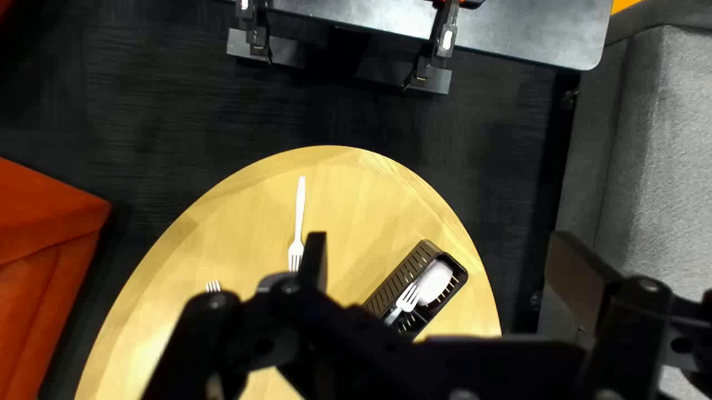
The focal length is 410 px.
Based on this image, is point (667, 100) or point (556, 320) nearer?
point (667, 100)

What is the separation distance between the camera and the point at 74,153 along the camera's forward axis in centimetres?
115.2

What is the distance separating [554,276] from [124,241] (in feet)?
4.214

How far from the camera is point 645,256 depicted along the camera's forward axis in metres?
0.912

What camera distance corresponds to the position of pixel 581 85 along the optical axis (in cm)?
114.4

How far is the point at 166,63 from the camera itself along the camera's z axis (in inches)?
45.35

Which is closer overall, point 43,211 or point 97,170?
point 43,211

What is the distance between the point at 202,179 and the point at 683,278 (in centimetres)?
124.6

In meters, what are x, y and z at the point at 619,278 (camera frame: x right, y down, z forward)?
(0.080, 0.023, 0.125)

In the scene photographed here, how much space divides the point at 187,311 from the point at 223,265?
59.7cm

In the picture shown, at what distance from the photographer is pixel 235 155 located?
119.3 centimetres

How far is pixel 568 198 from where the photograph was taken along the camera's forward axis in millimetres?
1187

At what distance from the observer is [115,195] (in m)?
1.174

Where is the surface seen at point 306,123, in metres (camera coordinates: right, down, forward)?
(-0.157, -0.233, 1.202)

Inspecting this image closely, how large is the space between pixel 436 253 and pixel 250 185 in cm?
31.0

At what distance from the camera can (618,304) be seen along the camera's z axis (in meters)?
0.099

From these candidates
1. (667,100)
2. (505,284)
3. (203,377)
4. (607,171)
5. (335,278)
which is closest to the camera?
(203,377)

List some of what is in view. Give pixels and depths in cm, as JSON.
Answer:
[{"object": "white fork", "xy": [408, 298], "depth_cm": 57.4}]
